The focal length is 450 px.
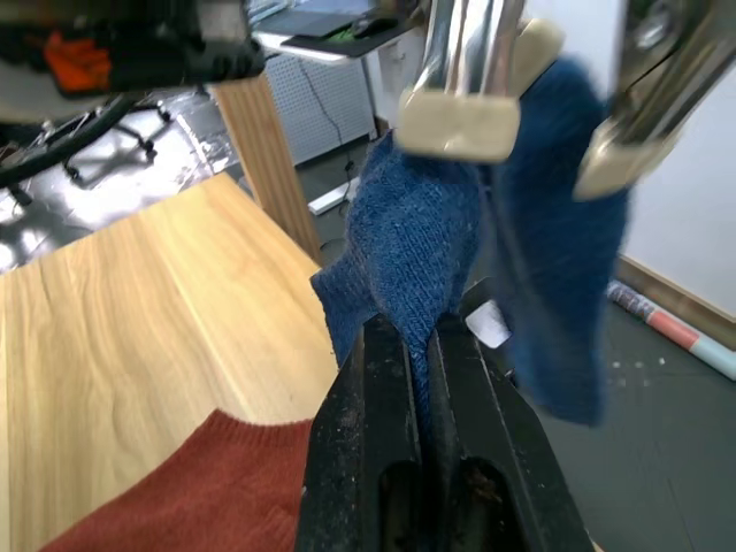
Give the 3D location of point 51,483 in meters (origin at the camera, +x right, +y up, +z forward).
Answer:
(-0.195, -0.130, 0.268)

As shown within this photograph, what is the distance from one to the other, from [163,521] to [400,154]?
0.238m

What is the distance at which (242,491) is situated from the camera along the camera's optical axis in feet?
0.809

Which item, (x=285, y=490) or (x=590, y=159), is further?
(x=285, y=490)

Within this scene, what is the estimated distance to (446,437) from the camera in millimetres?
64

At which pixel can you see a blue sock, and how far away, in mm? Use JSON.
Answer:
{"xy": [415, 230], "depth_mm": 93}

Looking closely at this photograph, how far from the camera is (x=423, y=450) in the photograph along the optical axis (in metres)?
0.070

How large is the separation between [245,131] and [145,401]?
0.775 feet

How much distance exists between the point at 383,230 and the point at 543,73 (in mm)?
60

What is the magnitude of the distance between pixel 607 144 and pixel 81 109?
136mm

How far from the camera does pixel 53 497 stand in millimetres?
262

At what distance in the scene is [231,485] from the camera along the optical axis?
248 millimetres

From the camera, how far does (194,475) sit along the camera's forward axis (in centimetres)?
25.0

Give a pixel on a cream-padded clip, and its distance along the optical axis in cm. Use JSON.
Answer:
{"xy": [460, 122], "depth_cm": 9.5}

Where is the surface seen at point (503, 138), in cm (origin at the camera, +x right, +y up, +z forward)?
(2.9, 2.9, 9.6)

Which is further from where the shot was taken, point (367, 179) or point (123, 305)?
point (123, 305)

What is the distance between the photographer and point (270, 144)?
1.400 ft

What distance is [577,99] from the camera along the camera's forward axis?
116mm

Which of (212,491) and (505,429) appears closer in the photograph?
(505,429)
